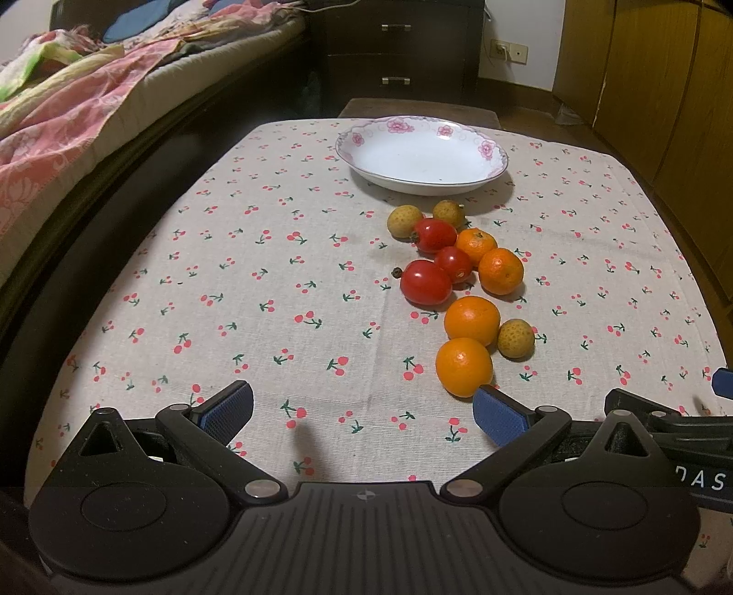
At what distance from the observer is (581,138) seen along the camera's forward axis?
40.35 inches

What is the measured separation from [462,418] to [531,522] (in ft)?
0.481

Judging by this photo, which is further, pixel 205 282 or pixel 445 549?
pixel 205 282

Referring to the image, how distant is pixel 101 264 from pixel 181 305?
0.120 meters

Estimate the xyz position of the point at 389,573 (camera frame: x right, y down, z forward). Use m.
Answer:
(0.003, 0.040, 0.040)

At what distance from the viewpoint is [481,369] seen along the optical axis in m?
0.181

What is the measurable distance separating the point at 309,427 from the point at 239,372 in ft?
0.197

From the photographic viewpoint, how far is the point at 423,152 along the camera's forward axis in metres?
0.377

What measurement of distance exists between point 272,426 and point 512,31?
1.650 meters

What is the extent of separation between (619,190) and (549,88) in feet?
4.253

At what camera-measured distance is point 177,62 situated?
0.326 m

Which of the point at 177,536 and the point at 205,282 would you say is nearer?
the point at 177,536

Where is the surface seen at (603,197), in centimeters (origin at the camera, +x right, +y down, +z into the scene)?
(29.5, -13.8, 33.5)

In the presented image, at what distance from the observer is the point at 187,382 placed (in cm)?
20.1

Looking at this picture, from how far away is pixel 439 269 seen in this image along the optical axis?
9.03 inches

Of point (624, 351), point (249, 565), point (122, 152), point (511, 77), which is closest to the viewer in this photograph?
point (249, 565)

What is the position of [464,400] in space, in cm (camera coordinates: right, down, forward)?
(5.9, 5.5, 19.5)

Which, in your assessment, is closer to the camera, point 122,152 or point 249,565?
point 249,565

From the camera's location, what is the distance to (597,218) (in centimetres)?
30.8

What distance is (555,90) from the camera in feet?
3.751

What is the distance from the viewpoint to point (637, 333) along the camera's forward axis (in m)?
0.217

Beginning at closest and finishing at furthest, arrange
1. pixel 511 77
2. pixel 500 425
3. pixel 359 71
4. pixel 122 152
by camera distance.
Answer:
pixel 500 425
pixel 122 152
pixel 359 71
pixel 511 77

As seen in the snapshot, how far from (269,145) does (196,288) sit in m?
0.263
